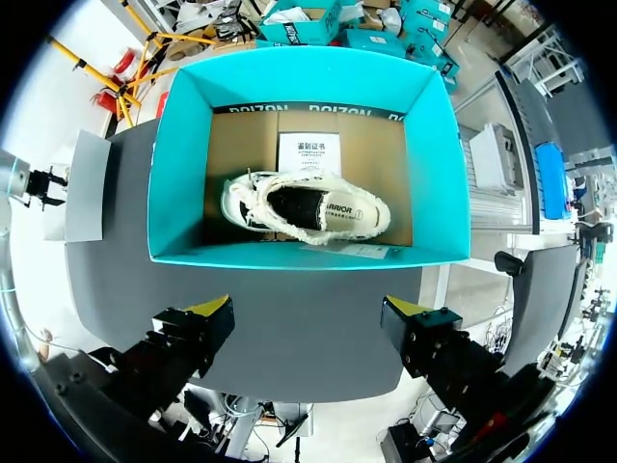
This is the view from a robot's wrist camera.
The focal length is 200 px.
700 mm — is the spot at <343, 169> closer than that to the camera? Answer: Yes.
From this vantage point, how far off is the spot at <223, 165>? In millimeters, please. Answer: 339 mm.
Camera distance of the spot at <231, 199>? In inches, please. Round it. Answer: 11 in.
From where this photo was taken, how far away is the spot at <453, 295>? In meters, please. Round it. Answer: 1.08 m.
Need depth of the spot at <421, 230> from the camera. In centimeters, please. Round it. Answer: 31 cm.
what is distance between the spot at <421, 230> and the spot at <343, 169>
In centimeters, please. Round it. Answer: 17 cm.
